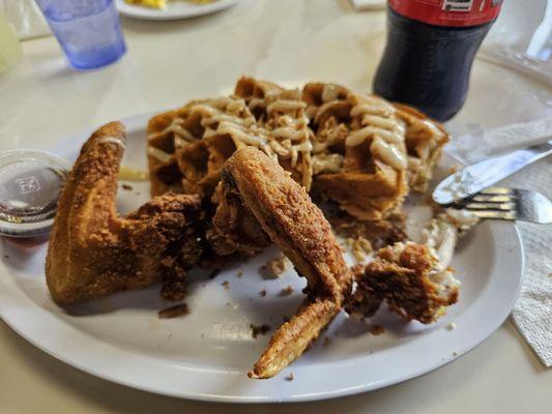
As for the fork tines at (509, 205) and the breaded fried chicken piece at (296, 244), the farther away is the fork tines.
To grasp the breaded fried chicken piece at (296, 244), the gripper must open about 2.0 inches.
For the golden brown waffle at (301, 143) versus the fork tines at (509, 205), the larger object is the golden brown waffle.
